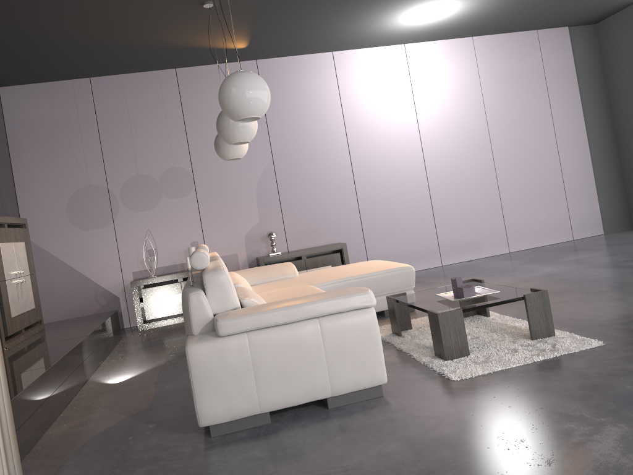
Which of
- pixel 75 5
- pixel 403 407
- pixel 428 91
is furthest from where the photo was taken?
pixel 428 91

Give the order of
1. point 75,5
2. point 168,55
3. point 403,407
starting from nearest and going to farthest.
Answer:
point 403,407, point 75,5, point 168,55

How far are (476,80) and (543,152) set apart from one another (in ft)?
4.57

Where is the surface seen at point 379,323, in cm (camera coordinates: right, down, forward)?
(51, 91, 441)

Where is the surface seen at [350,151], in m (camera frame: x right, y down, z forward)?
(0.44, -0.76, 7.09)

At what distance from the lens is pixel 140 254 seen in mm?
6527

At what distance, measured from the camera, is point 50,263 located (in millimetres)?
6328

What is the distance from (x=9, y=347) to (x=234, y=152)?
2.39 metres

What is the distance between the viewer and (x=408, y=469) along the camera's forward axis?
1931 mm

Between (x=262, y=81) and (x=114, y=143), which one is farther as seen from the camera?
(x=114, y=143)

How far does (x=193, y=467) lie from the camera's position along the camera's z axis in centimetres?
225

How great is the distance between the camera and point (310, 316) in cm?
262

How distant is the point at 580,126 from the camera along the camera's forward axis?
7.77 meters

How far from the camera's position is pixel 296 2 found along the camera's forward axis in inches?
208

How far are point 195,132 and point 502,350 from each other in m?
4.76

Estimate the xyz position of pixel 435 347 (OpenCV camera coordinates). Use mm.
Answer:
(691, 797, 3177)

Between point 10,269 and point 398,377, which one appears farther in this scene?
point 10,269

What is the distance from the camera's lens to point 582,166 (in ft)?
25.4

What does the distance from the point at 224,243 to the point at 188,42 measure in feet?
7.80

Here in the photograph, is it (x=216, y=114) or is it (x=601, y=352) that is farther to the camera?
(x=216, y=114)

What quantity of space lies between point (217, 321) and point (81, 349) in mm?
2067

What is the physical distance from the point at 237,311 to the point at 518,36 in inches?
260

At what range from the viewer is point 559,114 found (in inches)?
304
